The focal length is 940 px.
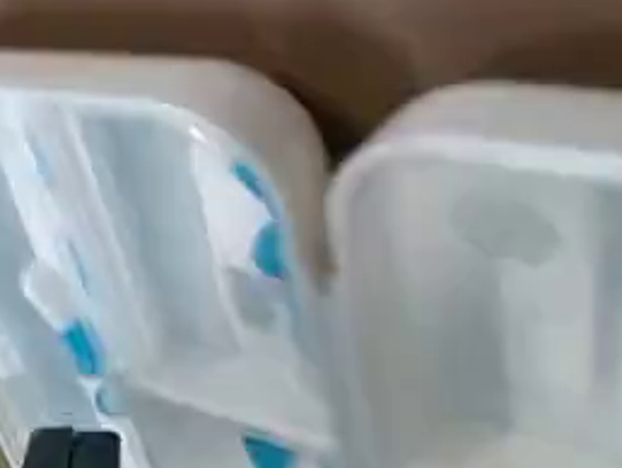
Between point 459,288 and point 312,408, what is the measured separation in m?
0.04

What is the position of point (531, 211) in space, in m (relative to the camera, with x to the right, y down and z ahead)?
(0.020, -0.002, 0.094)

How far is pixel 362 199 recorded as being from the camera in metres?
0.10

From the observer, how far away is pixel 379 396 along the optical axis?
11.9 centimetres

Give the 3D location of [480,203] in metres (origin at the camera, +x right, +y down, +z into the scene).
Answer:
(0.016, -0.003, 0.095)

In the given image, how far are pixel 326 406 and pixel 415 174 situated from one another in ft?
0.15

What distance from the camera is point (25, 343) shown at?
0.570 feet

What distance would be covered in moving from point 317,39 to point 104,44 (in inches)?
1.35

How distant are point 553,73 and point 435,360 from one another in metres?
0.04

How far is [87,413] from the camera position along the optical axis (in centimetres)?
17.9

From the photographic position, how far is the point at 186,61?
0.389 ft

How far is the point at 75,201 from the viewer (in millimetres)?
141

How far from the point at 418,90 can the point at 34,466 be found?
7.7 cm

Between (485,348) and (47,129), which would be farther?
(47,129)

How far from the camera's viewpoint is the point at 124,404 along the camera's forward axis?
0.552ft

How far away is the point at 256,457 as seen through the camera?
155mm

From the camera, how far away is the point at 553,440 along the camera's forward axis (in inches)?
4.48

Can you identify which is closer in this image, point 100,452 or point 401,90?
point 401,90

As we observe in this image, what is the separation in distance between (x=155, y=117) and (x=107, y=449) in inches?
2.18

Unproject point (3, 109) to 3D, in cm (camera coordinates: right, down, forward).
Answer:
(-4.5, -1.8, 13.3)

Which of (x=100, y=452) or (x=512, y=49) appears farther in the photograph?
(x=100, y=452)
